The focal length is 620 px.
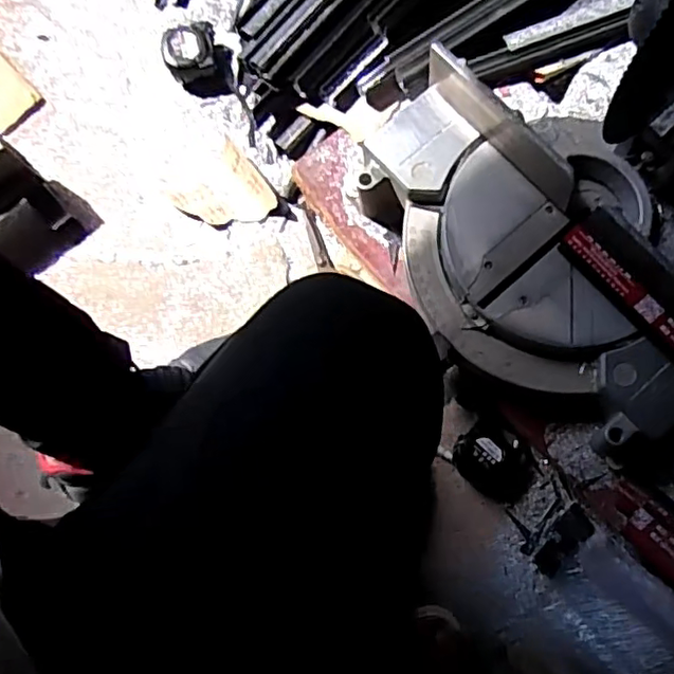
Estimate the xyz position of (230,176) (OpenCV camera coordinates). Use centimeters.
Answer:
(-12.8, -20.3, 89.2)

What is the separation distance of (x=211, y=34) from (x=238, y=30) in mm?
40

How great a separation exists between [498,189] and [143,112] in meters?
0.518

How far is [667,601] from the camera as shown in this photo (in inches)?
22.33

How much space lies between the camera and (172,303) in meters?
0.864

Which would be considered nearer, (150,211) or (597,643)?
(597,643)

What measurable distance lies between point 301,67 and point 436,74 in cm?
20.2

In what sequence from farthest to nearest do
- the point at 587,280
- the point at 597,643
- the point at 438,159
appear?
the point at 438,159 > the point at 587,280 > the point at 597,643

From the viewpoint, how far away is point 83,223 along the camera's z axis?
36.25 inches

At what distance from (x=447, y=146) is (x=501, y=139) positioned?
6.3 cm

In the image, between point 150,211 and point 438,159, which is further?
point 150,211

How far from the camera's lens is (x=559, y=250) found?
68.6 centimetres

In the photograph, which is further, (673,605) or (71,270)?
(71,270)

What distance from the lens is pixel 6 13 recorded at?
3.470 ft

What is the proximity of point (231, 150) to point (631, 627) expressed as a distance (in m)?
0.757

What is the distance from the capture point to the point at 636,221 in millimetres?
660

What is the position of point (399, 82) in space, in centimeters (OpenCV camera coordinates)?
(9.0, -31.7, 84.1)

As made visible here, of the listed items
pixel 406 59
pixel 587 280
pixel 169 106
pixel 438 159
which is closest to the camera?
pixel 587 280

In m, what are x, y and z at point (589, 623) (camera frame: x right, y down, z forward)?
(0.256, 0.289, 0.561)

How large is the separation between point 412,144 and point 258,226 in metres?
0.238

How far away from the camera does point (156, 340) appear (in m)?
0.849

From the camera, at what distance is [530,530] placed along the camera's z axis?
700 mm

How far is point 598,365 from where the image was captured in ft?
2.130
